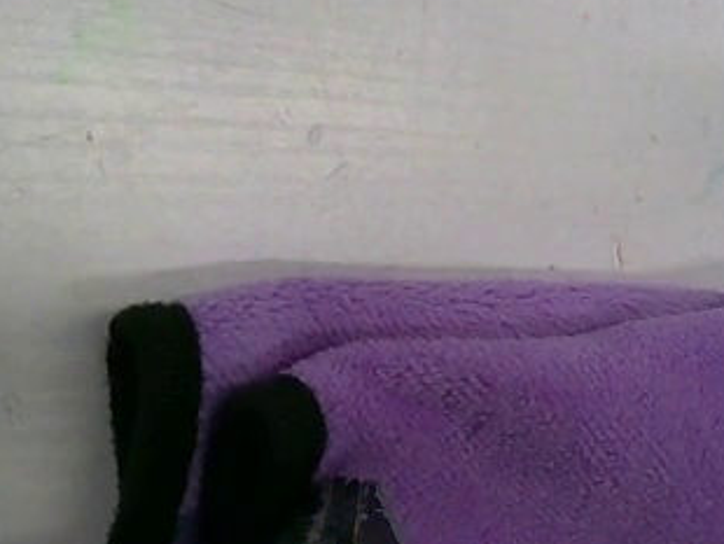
how far away is pixel (594,353) from the camera in this shot ~6.5 inches
From the camera, how far is pixel (566,416)? ~6.3 inches
Distance of pixel (578,101) from the lens? ~7.4 inches
Distance between pixel (578,101) and pixel (323,50) please ~2.2 inches
Say which is more distant from the camera: pixel (316,323) or pixel (561,38). Pixel (561,38)
Compute the depth of pixel (323,50) in camera coordinates. ~6.4 inches
Roughly how far is pixel (316,323) from pixel (561,38) in the actual scene? ~3.2 inches
Please report the distance between the lens and pixel (402,152). ~6.7 inches
